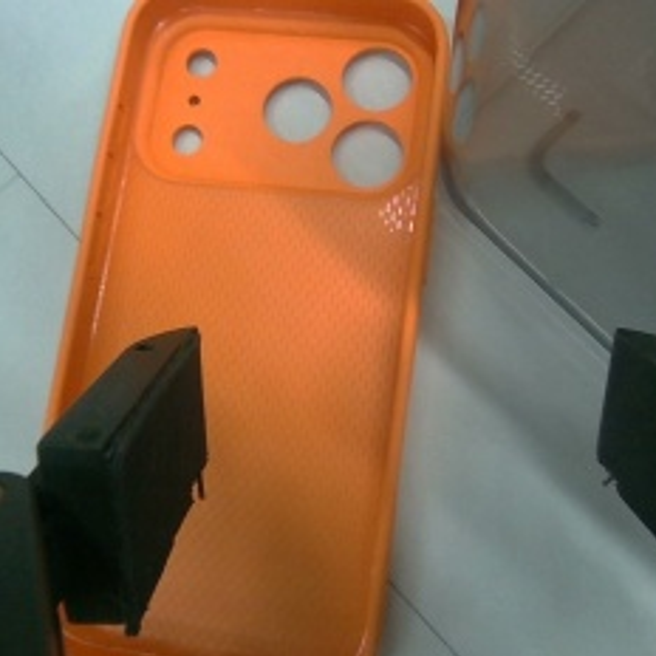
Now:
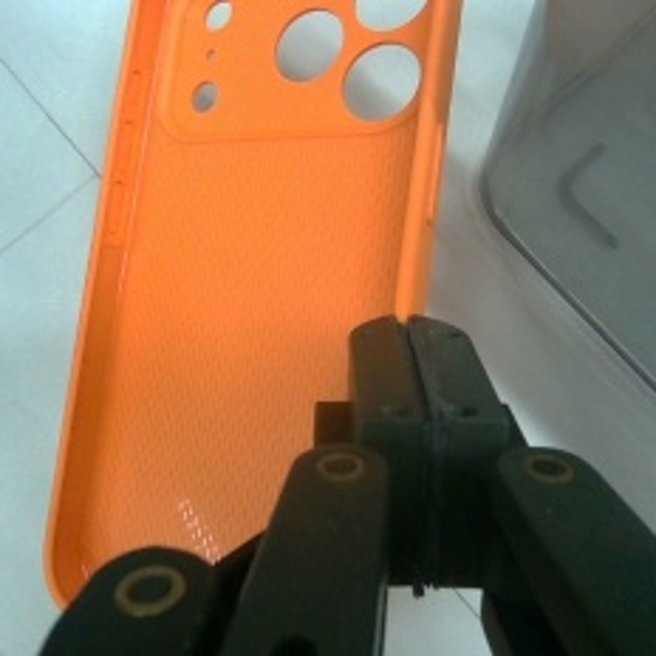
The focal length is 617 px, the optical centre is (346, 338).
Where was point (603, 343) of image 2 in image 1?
[588, 337]
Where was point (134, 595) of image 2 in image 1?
on the gripper
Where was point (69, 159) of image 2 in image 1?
out of view
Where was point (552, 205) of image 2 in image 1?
[524, 181]
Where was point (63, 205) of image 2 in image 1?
out of view
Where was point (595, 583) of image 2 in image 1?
on the gripper
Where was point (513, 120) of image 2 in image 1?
[476, 88]
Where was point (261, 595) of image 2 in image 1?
on the gripper
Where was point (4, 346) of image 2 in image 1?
out of view
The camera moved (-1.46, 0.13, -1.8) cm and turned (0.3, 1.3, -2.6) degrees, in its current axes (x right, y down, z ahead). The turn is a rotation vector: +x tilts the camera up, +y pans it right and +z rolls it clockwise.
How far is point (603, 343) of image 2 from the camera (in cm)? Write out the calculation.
Match in image 1: (588, 337)
Lens distortion: small
Without the rotation = (588, 337) rotated by (-0.3, -1.3, 2.6) degrees = (572, 351)
Disparity in x = 572 − 603 = -31 px
Pixels from centre = 572 − 346 = 226 px
Depth = (focal length × move right − pixels from centre × move ahead) ÷ disparity = (617 × (-1.46) − 226 × (-1.8)) ÷ (-31) = (-900.82 − (-406.8)) ÷ (-31) = -494.02 ÷ (-31) = 15.9 cm
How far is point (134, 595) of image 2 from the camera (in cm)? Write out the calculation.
Match in image 1: it moves with the camera, so can't triangulate
Depth by eye ≈ 5.4 cm
